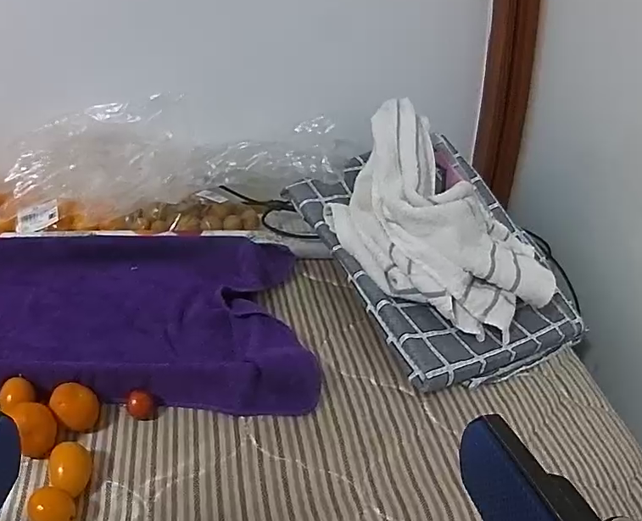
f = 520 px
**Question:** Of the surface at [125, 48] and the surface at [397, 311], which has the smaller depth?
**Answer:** the surface at [397, 311]

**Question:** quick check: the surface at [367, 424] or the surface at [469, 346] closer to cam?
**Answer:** the surface at [367, 424]

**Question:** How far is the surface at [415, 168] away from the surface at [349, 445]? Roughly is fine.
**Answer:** 279 mm

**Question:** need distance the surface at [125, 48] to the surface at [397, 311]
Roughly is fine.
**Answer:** 461 mm

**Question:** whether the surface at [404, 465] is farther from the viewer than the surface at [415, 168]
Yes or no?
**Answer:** no

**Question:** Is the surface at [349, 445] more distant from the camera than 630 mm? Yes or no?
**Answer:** no

